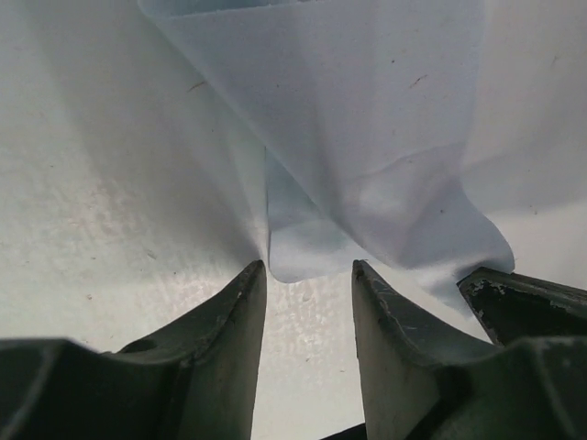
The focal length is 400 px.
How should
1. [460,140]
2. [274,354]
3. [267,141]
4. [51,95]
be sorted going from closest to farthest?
[51,95] → [267,141] → [460,140] → [274,354]

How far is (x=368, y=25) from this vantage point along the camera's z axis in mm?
113

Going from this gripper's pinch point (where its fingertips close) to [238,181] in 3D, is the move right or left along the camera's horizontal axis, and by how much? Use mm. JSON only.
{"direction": "left", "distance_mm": 23}

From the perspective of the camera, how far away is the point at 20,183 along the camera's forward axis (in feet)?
0.360

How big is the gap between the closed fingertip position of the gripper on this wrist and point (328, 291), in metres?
0.027

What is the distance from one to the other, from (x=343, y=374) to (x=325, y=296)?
67 millimetres

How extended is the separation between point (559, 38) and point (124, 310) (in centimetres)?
18.3

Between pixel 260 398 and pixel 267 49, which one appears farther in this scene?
pixel 260 398

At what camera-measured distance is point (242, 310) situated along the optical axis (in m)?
0.097

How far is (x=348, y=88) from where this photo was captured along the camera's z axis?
0.398 feet

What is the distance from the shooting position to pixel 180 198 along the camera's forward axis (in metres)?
0.126

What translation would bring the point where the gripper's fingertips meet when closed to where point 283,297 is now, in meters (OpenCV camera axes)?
(-0.009, 0.014, 0.016)

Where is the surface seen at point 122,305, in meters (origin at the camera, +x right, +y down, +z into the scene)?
(-0.061, 0.031, 0.143)

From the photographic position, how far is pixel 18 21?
0.090m

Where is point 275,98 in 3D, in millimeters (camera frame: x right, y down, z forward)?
(-5, -36, 116)

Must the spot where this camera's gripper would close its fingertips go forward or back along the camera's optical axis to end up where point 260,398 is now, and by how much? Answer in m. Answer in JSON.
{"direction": "forward", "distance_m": 0.053}

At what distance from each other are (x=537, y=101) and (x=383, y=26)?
7.6cm

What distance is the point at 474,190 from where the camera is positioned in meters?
0.164

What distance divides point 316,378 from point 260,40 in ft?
0.550

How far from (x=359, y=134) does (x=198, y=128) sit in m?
0.052

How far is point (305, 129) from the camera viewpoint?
124mm

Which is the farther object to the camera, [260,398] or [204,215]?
[260,398]

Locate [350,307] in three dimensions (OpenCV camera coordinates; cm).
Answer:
(2.7, 4.1, 18.3)

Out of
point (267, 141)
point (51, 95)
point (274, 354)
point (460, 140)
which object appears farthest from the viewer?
point (274, 354)

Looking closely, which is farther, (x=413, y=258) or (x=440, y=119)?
(x=413, y=258)

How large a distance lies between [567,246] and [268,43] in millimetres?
200

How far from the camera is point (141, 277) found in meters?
0.138
